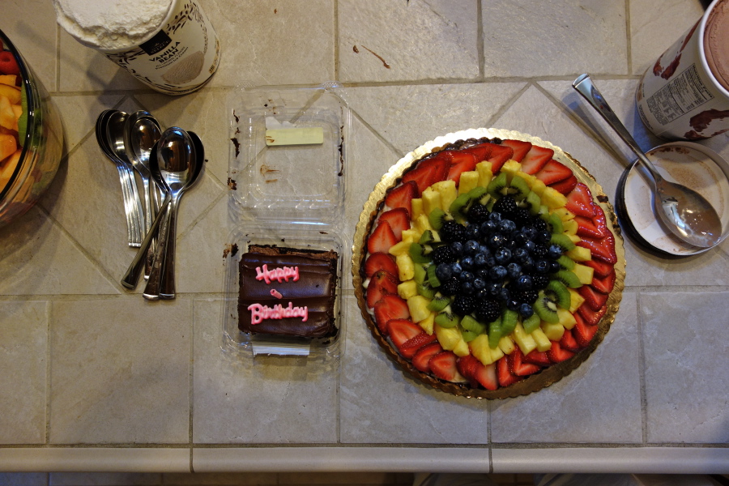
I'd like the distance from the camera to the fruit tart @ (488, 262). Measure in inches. approximately 18.2 inches
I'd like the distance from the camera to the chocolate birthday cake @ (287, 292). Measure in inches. approximately 19.9 inches
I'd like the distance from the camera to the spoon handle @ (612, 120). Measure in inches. approximately 20.4 inches
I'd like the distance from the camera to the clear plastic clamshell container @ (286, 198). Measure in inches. approximately 21.6 inches
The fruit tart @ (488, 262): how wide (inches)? approximately 10.0 inches
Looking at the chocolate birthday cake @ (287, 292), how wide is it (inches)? approximately 3.7 inches
